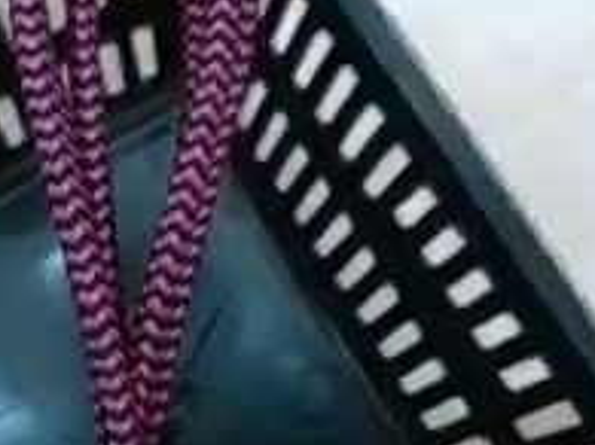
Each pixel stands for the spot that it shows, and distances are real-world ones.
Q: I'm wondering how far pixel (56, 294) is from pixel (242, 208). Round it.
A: About 4 centimeters.
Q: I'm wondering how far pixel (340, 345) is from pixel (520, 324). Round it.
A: About 5 centimeters.
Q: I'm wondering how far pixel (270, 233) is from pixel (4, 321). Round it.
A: About 5 centimeters.
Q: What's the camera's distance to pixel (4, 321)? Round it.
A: About 18 centimeters.
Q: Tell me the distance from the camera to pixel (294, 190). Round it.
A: About 18 centimeters.
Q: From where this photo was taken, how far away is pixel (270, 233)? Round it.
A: About 19 centimeters.
